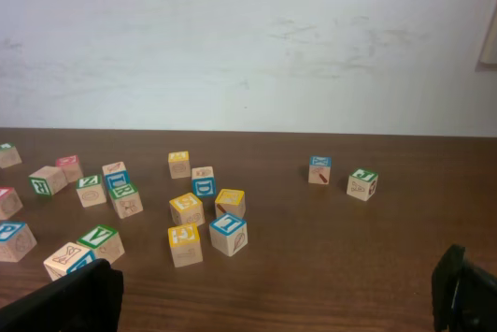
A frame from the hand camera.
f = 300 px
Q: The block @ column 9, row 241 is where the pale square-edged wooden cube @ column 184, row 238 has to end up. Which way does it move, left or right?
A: left
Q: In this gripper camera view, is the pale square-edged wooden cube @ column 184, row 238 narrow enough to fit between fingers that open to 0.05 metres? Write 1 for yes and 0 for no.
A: 1
